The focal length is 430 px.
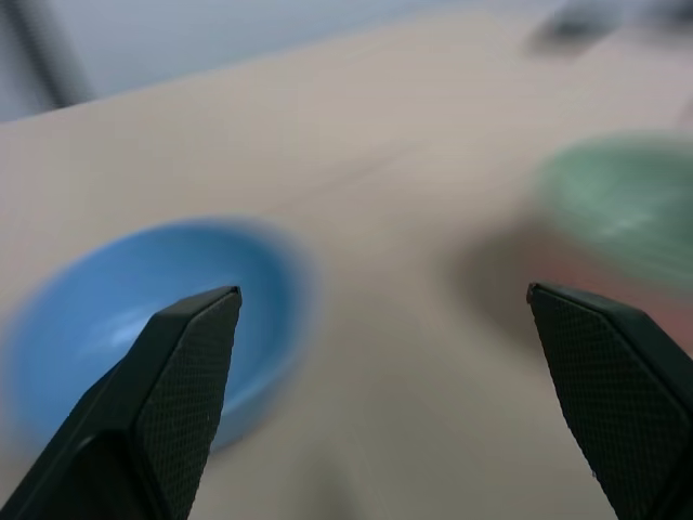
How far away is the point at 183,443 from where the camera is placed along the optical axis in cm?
6.8

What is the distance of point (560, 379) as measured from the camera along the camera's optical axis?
0.09 metres

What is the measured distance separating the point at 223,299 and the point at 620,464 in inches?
3.10

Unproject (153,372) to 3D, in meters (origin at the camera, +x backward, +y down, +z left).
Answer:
(-0.062, 0.016, 0.028)

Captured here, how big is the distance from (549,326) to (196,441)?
75mm

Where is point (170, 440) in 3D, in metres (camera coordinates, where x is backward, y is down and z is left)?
(-0.064, 0.027, 0.027)

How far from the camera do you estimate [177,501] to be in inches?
2.58

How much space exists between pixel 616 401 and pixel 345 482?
12.0 cm

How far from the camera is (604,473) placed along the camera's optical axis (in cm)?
7.4

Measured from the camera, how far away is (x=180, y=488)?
0.219 ft

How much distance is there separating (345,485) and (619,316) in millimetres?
126

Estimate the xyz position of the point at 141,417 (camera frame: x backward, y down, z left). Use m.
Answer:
(-0.057, 0.021, 0.028)

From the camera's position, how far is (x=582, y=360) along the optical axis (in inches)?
3.16

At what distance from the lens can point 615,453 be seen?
7.1cm

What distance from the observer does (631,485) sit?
0.220 feet

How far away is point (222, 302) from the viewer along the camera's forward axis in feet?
0.29

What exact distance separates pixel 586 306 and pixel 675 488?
31mm
